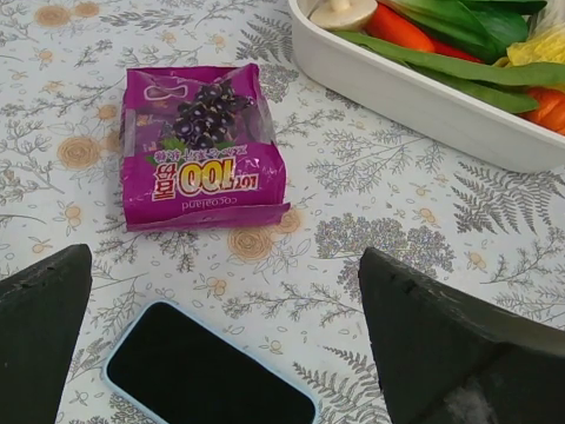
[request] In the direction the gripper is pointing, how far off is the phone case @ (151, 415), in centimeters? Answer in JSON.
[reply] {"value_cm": 0.8}
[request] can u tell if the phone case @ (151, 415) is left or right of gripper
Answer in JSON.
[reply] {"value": "left"}
